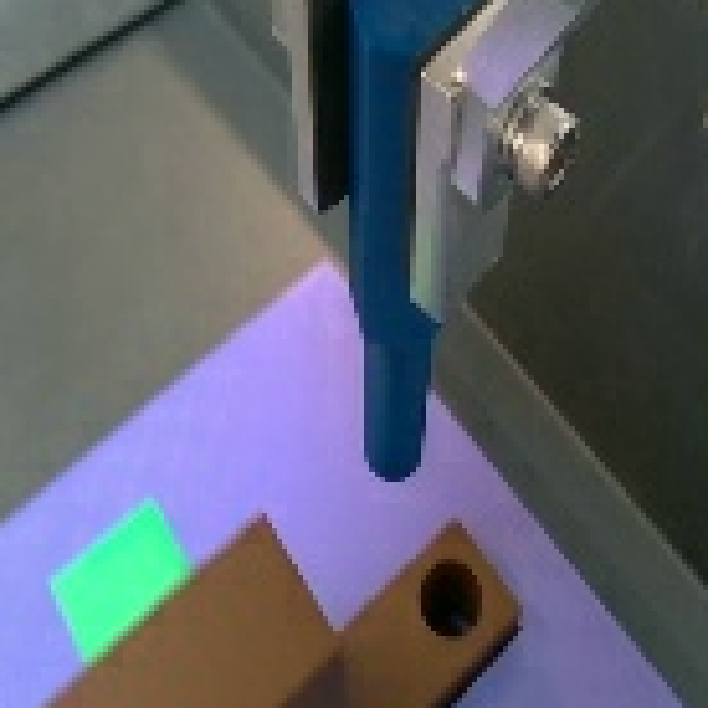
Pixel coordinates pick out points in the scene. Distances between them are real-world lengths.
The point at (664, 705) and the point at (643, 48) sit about 16.0cm from each other.
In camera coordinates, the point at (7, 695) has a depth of 24.3cm.
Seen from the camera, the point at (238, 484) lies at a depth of 27.3cm.
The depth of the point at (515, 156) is 11.5cm.
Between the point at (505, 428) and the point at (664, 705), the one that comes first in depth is the point at (664, 705).
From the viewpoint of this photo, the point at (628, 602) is 29.9cm away.
